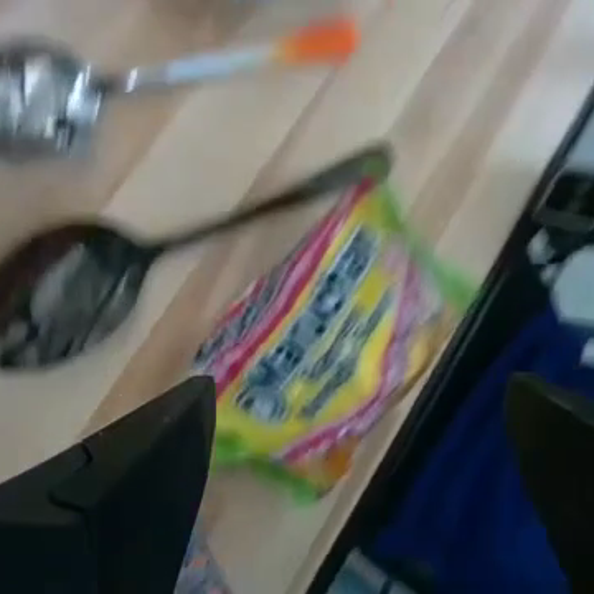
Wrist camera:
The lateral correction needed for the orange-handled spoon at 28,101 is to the left.
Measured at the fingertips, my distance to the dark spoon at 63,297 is 10.8cm.
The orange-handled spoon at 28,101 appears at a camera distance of 14.9cm.
